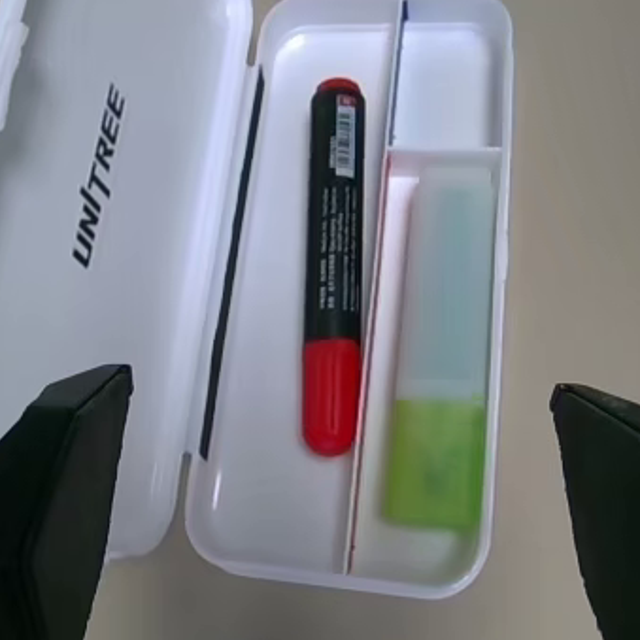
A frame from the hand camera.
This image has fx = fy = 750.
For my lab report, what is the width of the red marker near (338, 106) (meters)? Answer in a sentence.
The breadth of the red marker near (338, 106) is about 0.017 m.
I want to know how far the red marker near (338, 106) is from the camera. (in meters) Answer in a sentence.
Along the camera's viewing axis, the red marker near (338, 106) is 0.244 m out.
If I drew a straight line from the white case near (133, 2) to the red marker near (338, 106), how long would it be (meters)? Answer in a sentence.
A straight line from the white case near (133, 2) to the red marker near (338, 106) would be 0.071 m long.
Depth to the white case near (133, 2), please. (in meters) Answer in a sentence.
In this image, the depth of the white case near (133, 2) is roughly 0.218 m.
